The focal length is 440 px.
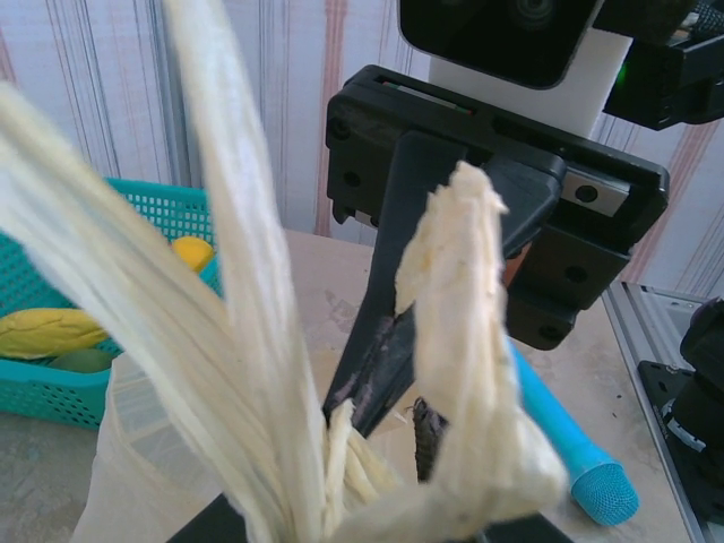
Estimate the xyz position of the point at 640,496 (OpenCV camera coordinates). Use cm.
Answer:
(25.5, 20.4, 39.2)

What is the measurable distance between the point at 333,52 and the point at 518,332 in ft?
2.06

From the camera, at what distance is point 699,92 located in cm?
18.5

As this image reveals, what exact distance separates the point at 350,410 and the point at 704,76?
19.8 centimetres

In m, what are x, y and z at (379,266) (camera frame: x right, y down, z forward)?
(0.005, -0.001, 0.107)

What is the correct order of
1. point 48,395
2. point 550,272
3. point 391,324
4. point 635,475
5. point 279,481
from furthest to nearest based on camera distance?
point 635,475 > point 48,395 > point 550,272 > point 391,324 > point 279,481

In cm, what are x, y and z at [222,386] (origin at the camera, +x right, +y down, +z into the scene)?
(-2.3, 2.0, 7.5)

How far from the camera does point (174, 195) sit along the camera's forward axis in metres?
0.61

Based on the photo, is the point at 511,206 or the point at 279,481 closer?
the point at 279,481

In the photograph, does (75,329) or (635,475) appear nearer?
(635,475)

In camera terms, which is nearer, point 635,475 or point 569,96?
point 569,96

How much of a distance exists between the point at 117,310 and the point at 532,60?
0.321 ft

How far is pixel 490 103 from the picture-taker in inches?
5.24

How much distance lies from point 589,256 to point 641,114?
107 mm

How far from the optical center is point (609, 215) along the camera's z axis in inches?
5.03

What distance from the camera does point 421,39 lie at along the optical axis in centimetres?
10.6

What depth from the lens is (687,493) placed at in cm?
39.6

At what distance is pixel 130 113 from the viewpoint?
662mm

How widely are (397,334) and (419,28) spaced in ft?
0.24

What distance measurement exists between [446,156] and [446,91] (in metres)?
0.03

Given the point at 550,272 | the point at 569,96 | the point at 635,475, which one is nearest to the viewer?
the point at 569,96

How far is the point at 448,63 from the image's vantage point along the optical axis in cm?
13.2

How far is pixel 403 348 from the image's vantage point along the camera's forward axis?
98mm
